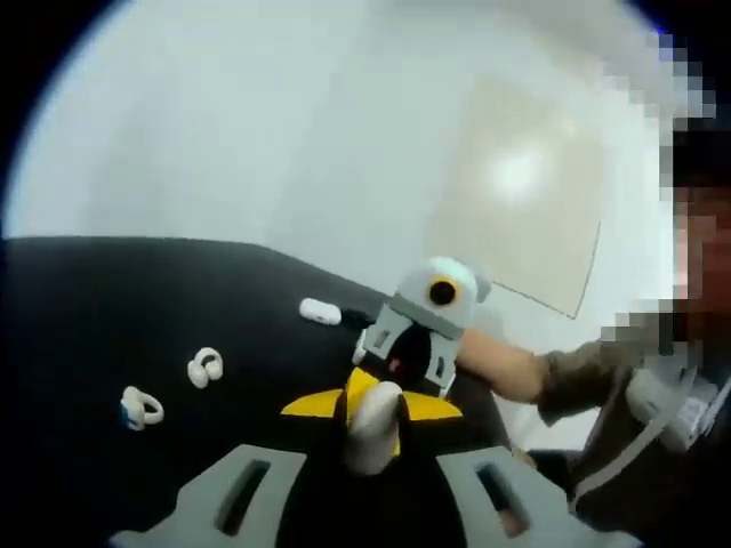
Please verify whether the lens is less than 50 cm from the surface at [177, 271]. Yep.
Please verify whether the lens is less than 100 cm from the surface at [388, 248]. Yep.
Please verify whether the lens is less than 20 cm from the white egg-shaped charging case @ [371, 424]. Yep.
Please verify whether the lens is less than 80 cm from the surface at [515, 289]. Yep.
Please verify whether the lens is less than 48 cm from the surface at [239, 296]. Yep.
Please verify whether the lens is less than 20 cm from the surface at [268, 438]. Yep.
